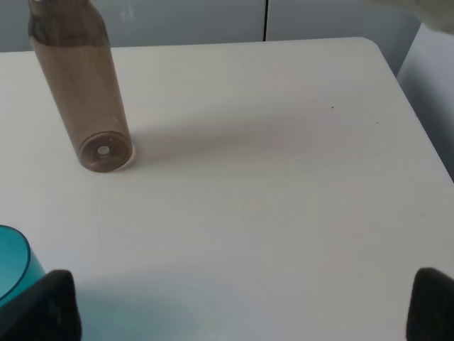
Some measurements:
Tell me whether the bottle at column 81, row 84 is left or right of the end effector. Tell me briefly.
The bottle at column 81, row 84? left.
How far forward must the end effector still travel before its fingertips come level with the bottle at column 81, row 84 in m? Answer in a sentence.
It's 0.290 metres.
